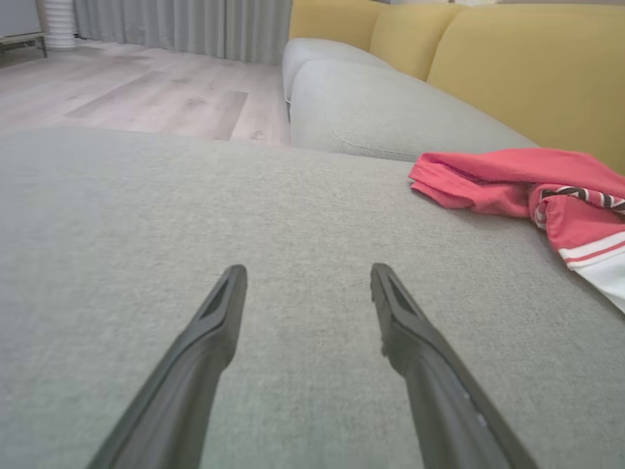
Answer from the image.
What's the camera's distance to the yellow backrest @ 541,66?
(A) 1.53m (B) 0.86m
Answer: B
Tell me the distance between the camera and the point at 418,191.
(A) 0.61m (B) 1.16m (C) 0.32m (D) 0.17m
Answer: C
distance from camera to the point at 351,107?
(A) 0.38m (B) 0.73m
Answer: B
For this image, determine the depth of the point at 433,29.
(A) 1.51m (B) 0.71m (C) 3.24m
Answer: A
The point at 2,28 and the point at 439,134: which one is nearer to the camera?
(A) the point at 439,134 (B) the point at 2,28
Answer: A
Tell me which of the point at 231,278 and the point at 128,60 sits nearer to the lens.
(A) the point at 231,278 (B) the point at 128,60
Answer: A
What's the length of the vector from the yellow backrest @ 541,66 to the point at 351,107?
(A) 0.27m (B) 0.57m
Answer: B
